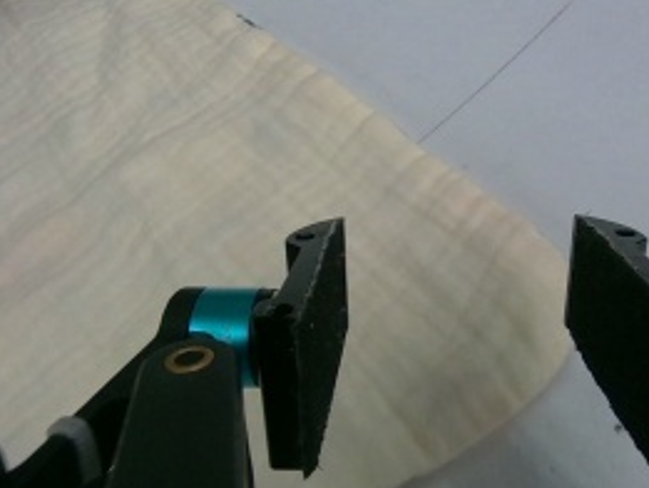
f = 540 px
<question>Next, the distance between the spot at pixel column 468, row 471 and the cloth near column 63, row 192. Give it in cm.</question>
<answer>16.5</answer>
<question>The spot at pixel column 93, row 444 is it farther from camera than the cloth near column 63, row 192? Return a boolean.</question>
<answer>false</answer>
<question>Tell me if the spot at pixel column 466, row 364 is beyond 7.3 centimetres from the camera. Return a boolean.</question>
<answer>true</answer>
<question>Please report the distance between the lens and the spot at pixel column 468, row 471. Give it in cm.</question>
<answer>12.0</answer>
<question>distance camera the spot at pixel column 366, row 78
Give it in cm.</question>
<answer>18.8</answer>
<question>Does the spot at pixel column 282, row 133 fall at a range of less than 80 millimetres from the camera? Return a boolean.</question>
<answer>false</answer>
